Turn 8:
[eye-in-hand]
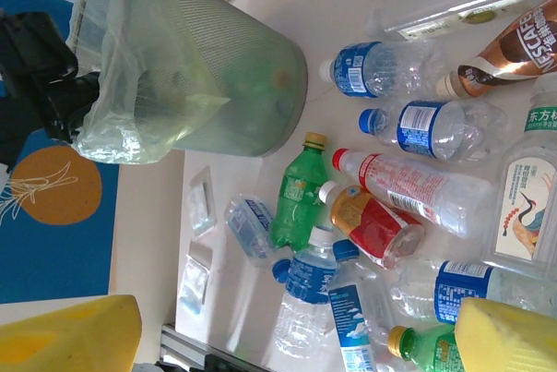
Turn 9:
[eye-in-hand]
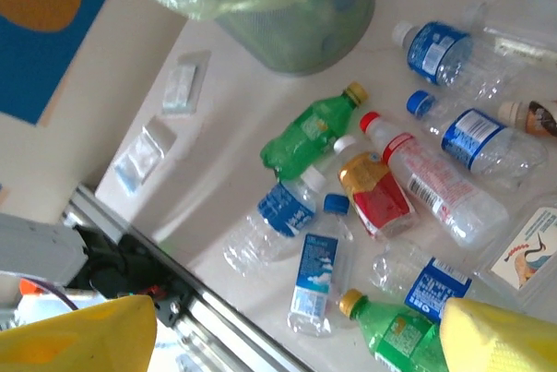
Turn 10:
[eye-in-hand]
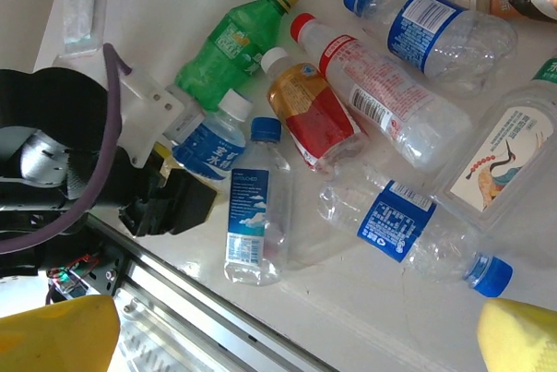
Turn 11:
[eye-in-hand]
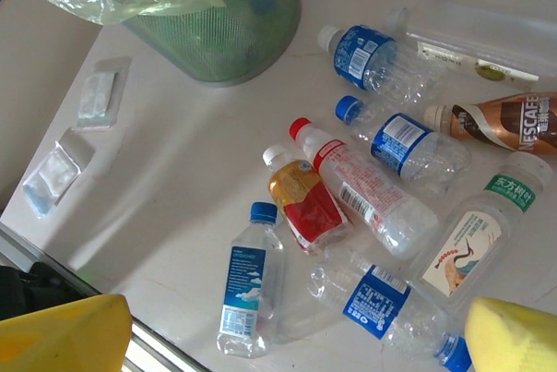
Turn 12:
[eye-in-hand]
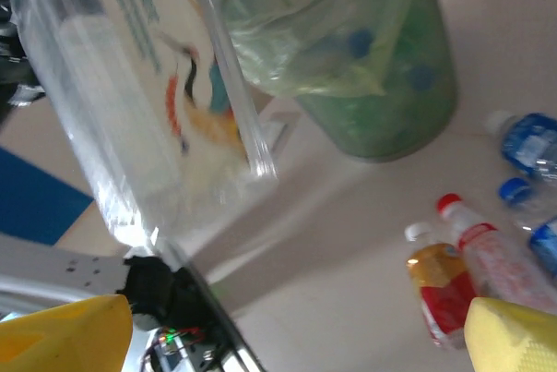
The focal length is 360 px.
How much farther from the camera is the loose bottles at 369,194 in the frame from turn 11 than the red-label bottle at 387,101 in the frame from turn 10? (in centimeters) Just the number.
6.3

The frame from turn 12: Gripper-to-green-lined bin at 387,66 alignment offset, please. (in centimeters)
right by 9.8; up by 1.1

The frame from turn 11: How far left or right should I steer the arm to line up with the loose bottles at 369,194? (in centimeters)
right by 7.0

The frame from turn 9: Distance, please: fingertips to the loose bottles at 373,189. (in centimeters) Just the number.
31.5

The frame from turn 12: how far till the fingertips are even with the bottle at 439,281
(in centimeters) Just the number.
20.5

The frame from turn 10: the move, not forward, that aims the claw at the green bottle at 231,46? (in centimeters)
left by 6.7; up by 3.3

